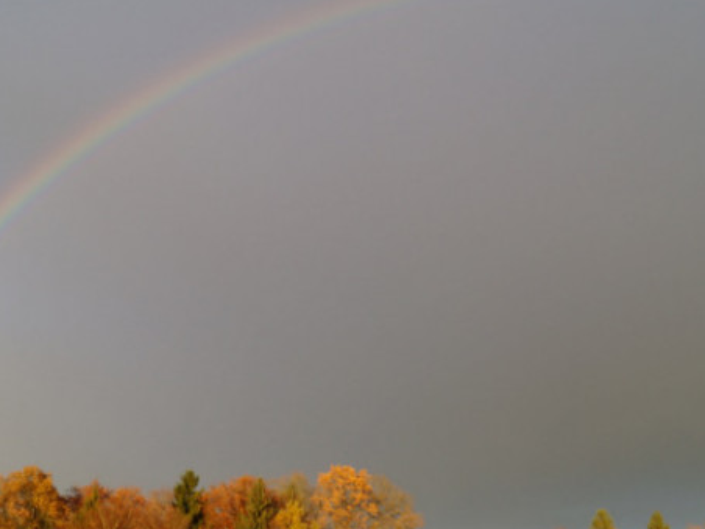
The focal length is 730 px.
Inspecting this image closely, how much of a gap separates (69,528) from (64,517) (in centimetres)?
1265

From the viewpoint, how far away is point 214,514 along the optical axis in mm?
73820

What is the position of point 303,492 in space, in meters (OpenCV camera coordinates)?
(-5.29, 24.79, 79.09)

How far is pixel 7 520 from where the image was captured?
72.6 metres

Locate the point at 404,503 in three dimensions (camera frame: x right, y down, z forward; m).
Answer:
(5.04, 23.06, 69.95)

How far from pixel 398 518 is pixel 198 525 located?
18575mm

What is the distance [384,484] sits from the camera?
7005 centimetres

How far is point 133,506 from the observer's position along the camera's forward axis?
240 ft

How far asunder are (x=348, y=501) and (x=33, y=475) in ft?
112

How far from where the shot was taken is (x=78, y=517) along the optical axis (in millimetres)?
69069

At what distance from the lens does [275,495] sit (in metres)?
78.2

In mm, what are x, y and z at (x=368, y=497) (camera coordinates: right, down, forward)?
(1596, 22487, 70125)

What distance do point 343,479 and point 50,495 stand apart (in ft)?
106

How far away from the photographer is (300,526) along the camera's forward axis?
69.7m

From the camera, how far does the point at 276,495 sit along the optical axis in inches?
3087

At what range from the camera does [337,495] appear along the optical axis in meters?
69.8
